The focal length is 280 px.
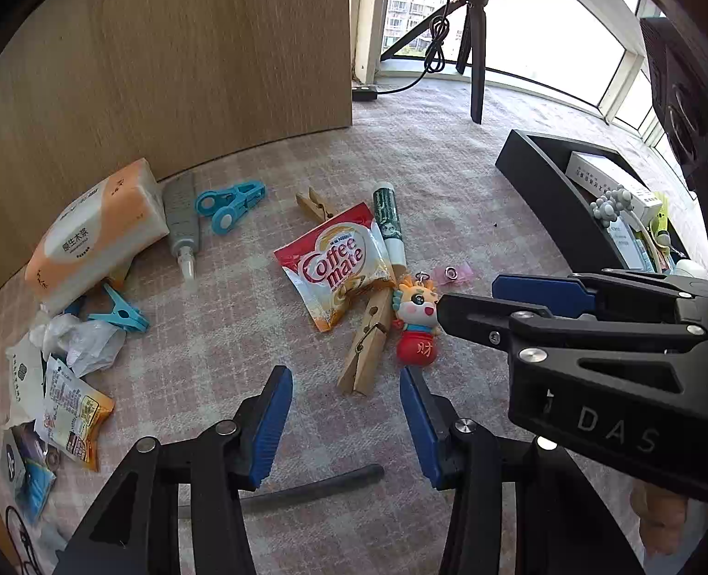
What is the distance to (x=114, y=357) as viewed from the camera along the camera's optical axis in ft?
0.410

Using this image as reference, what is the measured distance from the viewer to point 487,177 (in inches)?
9.09

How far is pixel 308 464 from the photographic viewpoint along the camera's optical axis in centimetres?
11.9

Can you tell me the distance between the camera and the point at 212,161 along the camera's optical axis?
0.215 m

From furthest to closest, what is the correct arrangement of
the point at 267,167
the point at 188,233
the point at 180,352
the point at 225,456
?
the point at 267,167
the point at 188,233
the point at 180,352
the point at 225,456

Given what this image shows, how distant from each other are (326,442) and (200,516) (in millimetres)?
92

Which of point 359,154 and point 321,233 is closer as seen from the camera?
point 321,233

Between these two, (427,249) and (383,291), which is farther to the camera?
(427,249)

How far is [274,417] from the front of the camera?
0.089 m

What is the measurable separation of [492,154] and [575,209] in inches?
4.61

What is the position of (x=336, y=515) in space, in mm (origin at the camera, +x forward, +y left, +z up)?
(107, 8, -113)

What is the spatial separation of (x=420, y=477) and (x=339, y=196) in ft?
0.615

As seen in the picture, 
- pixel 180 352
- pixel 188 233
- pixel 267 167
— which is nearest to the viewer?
pixel 180 352

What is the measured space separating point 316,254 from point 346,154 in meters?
0.115

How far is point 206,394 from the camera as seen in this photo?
13.0 centimetres

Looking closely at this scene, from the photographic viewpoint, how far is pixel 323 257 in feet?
0.532

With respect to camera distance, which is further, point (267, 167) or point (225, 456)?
point (267, 167)

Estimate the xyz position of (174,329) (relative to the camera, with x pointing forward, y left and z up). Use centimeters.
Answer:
(14.5, 10.8, -2.4)

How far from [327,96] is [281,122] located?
0.156 ft

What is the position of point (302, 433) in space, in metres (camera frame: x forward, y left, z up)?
(0.127, 0.026, -0.073)

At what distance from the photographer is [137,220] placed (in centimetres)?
12.9

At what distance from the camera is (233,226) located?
7.13 inches

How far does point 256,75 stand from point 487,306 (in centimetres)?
23.4
